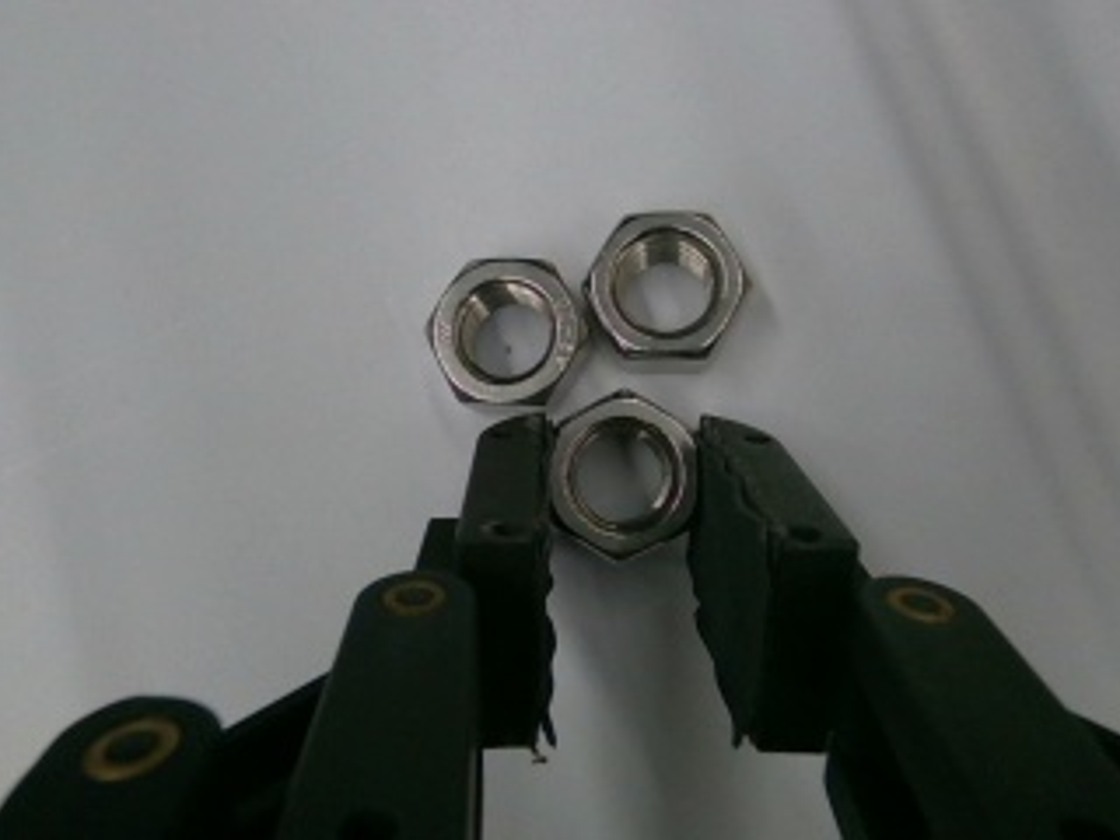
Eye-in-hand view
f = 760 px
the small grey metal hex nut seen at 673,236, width 2.3cm.
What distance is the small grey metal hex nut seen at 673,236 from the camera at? 11.0cm.
